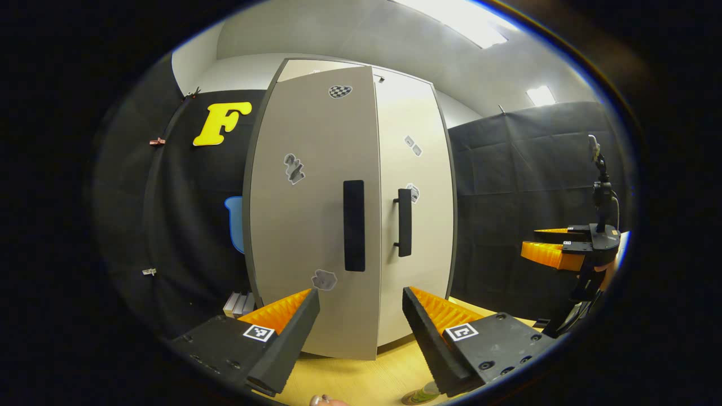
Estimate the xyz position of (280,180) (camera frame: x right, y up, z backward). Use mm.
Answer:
(-144, 52, -303)

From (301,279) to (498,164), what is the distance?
129.0 centimetres

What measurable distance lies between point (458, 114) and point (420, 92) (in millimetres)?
2043

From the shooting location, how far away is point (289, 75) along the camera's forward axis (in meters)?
0.365

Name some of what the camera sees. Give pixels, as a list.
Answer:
- bottle (421, 397)

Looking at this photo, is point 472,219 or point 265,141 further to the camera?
point 472,219

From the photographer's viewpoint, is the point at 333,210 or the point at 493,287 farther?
the point at 493,287

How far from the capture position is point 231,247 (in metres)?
0.656

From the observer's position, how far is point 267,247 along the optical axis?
30.3 centimetres

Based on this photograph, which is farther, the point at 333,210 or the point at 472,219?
the point at 472,219

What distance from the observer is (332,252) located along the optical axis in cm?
27.6

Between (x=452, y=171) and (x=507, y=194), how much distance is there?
0.802m

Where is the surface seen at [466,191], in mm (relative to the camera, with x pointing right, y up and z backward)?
(753, 113, -1116)

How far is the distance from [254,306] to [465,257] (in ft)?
4.158

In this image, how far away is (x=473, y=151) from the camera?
1058 millimetres

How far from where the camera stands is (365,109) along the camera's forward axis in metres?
0.278

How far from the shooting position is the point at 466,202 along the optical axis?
1.116 metres

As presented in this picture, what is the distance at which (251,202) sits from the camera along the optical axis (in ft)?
1.035
